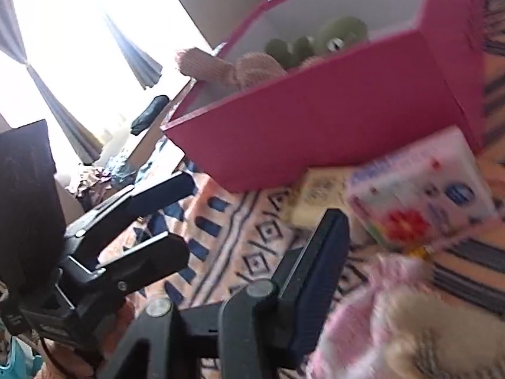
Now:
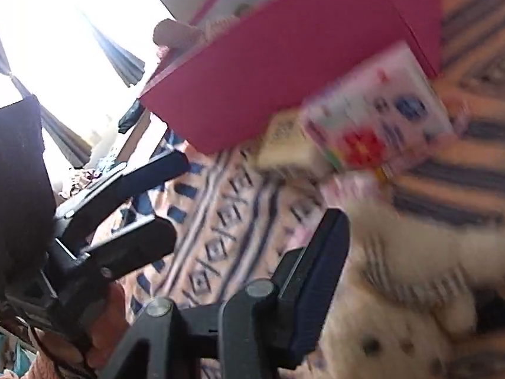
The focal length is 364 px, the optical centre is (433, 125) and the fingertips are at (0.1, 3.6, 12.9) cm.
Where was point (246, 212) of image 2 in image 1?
[274, 263]
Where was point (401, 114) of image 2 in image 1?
[450, 199]
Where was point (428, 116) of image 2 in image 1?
[475, 201]
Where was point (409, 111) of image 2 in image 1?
[458, 197]
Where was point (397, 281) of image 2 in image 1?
[446, 369]
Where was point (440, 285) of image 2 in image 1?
[486, 376]
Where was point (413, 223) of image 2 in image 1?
[463, 317]
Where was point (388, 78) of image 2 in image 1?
[440, 165]
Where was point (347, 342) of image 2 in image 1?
out of view
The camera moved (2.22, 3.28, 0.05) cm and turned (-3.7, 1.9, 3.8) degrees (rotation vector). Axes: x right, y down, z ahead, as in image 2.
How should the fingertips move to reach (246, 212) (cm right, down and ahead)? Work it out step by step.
Match in image 1: (274, 263)
Lens distortion: too large to triangulate
Estimated depth: about 26.0 cm
Right of the camera: about -15.1 cm
Down from the camera: about 7.1 cm
Offset = (right, down, depth) - fingertips = (-15.1, 7.1, 26.0) - (0.1, 3.6, 12.9) = (-15.2, 3.5, 13.1) cm
Between the fingers? no
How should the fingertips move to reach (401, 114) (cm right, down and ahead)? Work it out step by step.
Match in image 1: (450, 199)
Lens distortion: small
Corrected for the turn = (450, 199) rotated by (3.7, -1.9, -3.8) degrees = (442, 174)
Shift in y = 174 - 114 = 60 px
Pixels from centre = 174 - 125 = 49 px
Depth = (focal length * move down - pixels from centre * move ahead) / shift = (364 * 3.28 - 49 * 0.05) / 60 = (1193.92 - 2.45) / 60 = 1191.47 / 60 = 19.9 cm
Right of the camera = (x - centre x) * depth / focal length = (401 - 433) * 19.9 / 364 = -1.7 cm
Down from the camera = (y - centre y) * depth / focal length = (114 - 125) * 19.9 / 364 = -0.6 cm
Offset = (right, down, depth) - fingertips = (-1.7, -0.6, 19.9) - (0.1, 3.6, 12.9) = (-1.8, -4.2, 7.0) cm
Between the fingers? no
